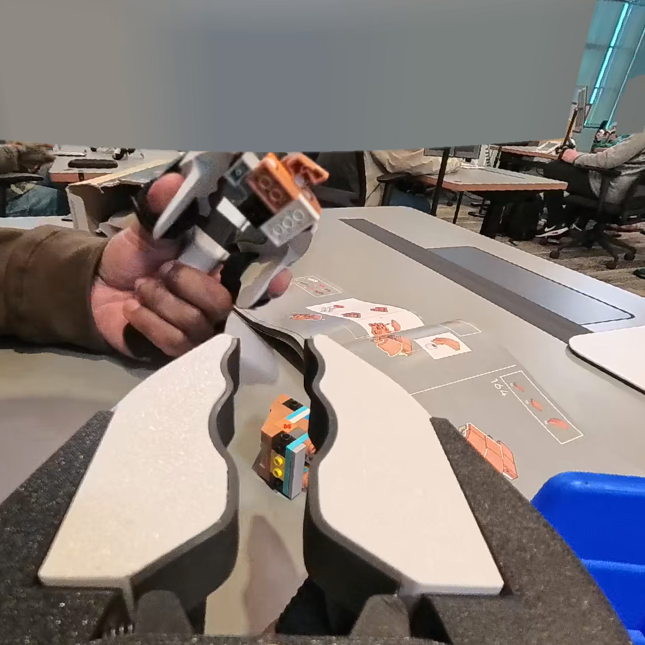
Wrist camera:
what depth is the open instruction booklet at column 401, row 343 at
1. 1228 mm
2. 307 mm
3. 488 mm
4. 774 mm
=> 2
The assembly at column 285, row 185 or the surface at column 205, row 527, farther from camera?
1. the assembly at column 285, row 185
2. the surface at column 205, row 527
=> 1
What depth would a depth sensor at the camera report for the surface at column 92, row 375?
1. 566 mm
2. 159 mm
3. 300 mm
=> 3
